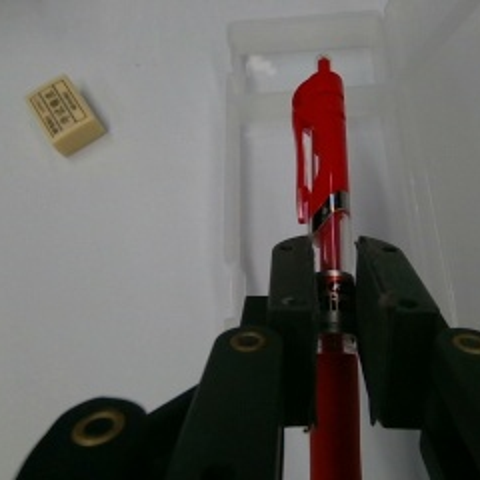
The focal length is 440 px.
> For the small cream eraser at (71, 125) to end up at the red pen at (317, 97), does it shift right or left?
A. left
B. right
B
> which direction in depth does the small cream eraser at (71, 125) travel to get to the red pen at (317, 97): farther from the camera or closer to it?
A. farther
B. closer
B
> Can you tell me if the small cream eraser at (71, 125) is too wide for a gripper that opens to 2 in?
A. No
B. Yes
A
